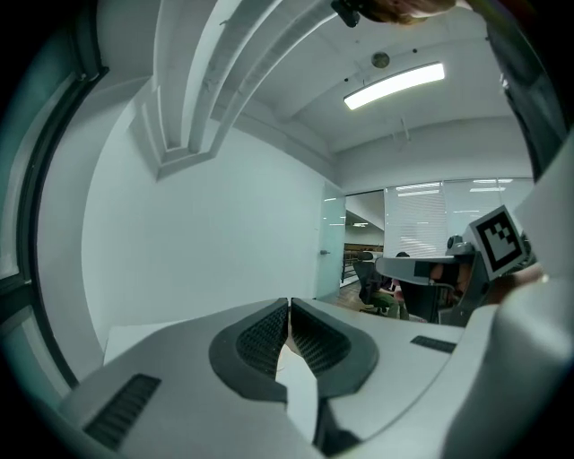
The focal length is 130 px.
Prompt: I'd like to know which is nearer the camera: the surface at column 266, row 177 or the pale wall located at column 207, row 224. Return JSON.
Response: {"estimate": "pale wall located at column 207, row 224"}

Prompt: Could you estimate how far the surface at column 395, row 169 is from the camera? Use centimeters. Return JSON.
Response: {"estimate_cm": 203}

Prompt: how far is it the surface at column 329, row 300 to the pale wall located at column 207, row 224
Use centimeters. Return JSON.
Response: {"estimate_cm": 245}

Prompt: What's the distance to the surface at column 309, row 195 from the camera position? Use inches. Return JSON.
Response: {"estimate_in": 88}

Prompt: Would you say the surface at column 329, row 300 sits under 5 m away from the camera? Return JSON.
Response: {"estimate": true}

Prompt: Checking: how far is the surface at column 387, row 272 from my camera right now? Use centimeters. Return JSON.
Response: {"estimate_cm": 15}

